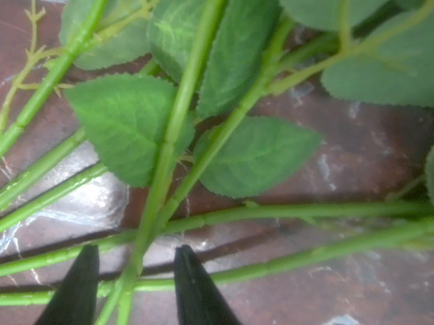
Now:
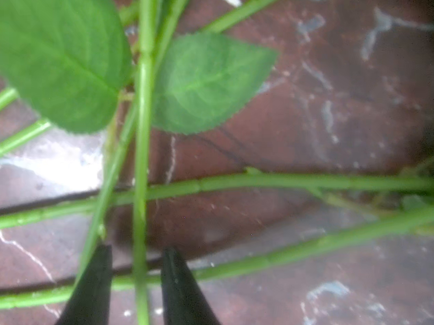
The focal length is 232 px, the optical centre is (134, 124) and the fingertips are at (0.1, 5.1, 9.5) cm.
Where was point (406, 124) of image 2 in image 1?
[397, 171]
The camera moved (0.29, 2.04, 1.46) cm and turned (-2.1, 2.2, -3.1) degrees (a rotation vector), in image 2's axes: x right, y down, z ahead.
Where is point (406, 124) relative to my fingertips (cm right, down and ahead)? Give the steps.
Same point in image 1: (397, 171)
Lens distortion: small
Without the rotation = (397, 171) rotated by (2.1, -2.2, 3.1) degrees = (373, 174)
Parallax in y = 174 - 124 = 50 px
Pixels from centre = 174 - 124 = 50 px
Depth = (focal length * move down - pixels from centre * move ahead) / parallax = (232 * 2.04 - 50 * 1.46) / 50 = (473.28 - 73) / 50 = 400.28 / 50 = 8.0 cm
Right of the camera = (x - centre x) * depth / focal length = (406 - 134) * 8.0 / 232 = 9.4 cm
Down from the camera = (y - centre y) * depth / focal length = (124 - 124) * 8.0 / 232 = 0.0 cm
From the fingertips = (right, down, depth) - fingertips = (9.4, 0.0, 8.0) - (0.1, 5.1, 9.5) = (9.3, -5.1, -1.5) cm
Between the fingers? no
